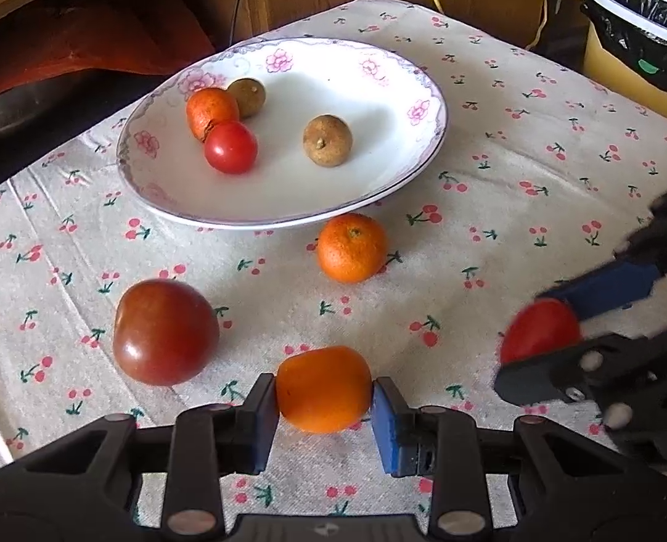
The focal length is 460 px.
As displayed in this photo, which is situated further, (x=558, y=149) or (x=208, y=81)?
(x=208, y=81)

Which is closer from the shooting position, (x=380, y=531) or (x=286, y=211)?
(x=380, y=531)

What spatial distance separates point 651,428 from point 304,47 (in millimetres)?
297

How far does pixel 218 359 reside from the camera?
0.598ft

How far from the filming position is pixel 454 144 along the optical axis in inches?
10.31

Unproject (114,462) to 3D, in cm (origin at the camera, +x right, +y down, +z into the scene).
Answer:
(-4.0, 3.5, 7.2)

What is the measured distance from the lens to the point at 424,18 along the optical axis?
14.37 inches

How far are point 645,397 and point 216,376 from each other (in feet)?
0.497

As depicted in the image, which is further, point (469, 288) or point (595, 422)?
point (469, 288)

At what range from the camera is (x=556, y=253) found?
0.210 metres

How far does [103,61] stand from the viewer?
12.43 inches

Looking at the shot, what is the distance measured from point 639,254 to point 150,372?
182 millimetres

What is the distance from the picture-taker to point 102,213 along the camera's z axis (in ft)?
0.778

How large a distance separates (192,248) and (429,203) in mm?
123

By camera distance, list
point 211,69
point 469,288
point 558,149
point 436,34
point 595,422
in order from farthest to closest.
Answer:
point 436,34, point 211,69, point 558,149, point 469,288, point 595,422

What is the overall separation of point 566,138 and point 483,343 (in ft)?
0.547

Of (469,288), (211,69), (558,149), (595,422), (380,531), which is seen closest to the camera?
(380,531)

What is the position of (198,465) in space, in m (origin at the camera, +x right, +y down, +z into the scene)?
(-0.024, 0.035, 0.074)

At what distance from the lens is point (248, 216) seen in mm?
222

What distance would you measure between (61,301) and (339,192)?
153 mm

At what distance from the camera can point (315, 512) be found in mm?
143

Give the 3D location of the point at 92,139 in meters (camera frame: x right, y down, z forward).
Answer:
(-0.168, -0.093, 0.281)

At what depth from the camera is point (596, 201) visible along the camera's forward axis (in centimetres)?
22.9
